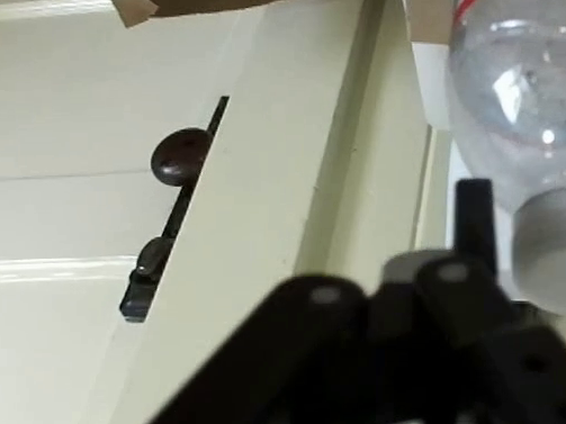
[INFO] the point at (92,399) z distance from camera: 67 cm
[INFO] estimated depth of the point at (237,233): 55 cm
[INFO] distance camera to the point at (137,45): 93 cm
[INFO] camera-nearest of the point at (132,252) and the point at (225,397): The point at (225,397)
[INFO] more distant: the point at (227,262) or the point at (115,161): The point at (115,161)
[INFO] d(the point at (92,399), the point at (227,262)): 20 cm
